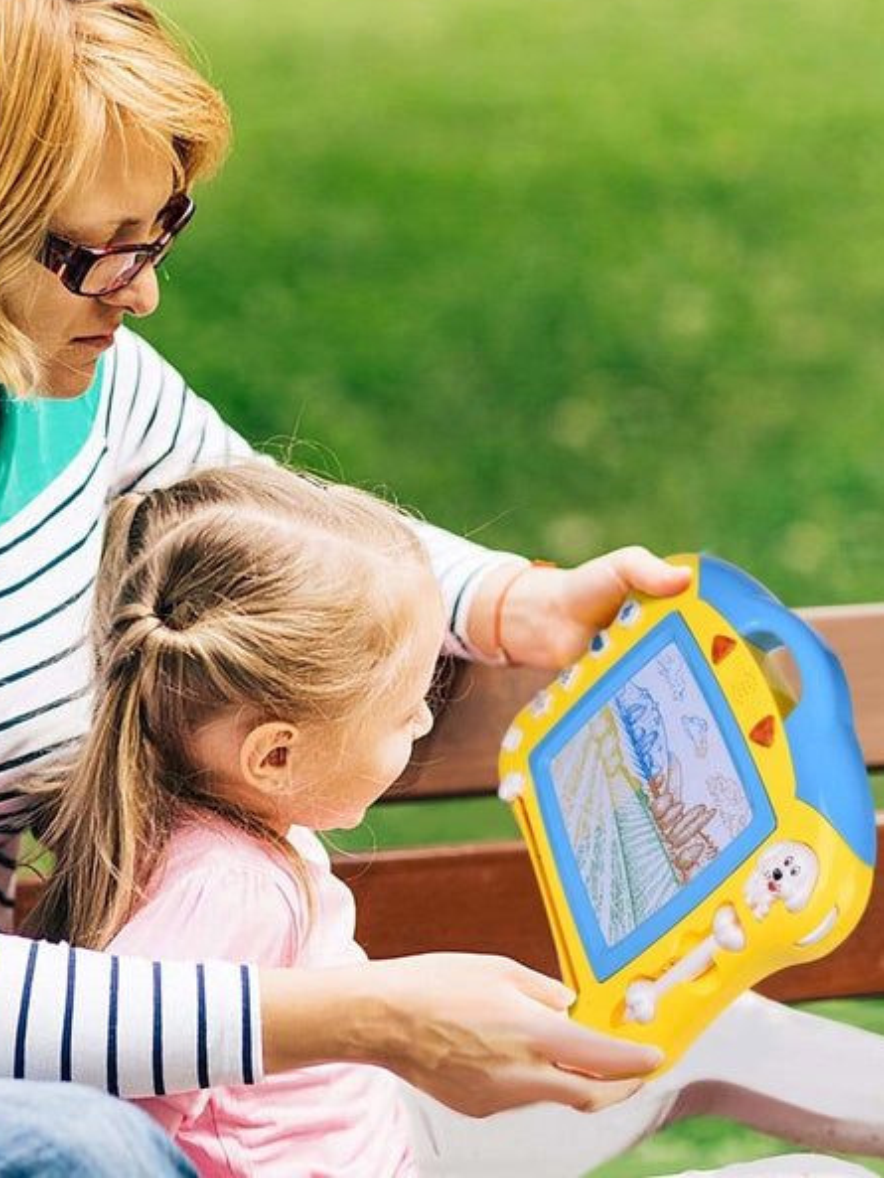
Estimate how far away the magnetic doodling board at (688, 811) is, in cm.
162.2
